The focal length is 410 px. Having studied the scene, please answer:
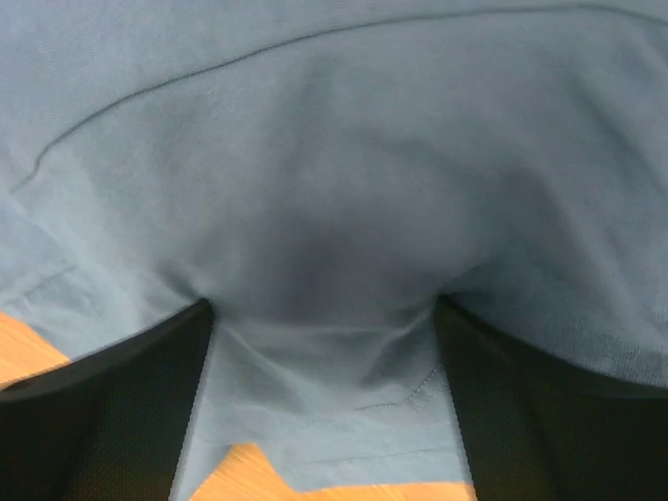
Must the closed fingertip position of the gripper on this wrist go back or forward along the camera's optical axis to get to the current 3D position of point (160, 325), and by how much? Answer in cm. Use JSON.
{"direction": "back", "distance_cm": 3.1}

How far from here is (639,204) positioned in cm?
11.6

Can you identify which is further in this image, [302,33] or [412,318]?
[412,318]

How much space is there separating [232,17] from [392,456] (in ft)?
0.624

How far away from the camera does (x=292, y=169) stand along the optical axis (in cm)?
13.6

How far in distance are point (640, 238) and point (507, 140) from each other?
0.050m

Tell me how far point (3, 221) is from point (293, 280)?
14.4cm

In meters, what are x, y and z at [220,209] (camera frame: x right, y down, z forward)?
(-0.042, -0.016, 0.148)

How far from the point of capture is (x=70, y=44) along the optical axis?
0.133m

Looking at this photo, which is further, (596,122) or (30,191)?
(30,191)

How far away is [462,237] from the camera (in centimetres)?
13.2

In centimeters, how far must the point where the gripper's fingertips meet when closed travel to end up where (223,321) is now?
4.4

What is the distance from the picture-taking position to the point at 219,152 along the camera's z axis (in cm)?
14.0

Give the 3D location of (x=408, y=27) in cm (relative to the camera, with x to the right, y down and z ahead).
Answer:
(1.9, -5.9, 10.7)

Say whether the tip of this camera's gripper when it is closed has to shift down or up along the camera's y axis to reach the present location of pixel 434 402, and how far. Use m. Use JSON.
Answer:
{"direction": "down", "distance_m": 0.040}

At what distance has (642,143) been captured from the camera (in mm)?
108

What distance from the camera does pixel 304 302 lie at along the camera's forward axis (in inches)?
5.92

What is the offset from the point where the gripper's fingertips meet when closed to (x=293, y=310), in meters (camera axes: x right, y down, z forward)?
(-0.010, 0.002, 0.003)

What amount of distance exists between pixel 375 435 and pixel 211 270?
4.07 inches

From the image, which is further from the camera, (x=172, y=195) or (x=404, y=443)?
(x=404, y=443)

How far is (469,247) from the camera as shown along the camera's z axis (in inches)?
5.22

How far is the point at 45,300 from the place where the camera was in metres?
0.209

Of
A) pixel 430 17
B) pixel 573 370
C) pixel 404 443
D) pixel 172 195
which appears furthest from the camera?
pixel 404 443

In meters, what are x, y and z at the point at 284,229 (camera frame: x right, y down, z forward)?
(-0.018, -0.009, 0.144)

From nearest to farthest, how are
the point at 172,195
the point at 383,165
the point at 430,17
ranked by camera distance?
the point at 430,17
the point at 383,165
the point at 172,195

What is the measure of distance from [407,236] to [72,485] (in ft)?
0.345

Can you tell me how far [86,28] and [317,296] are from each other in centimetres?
11.5
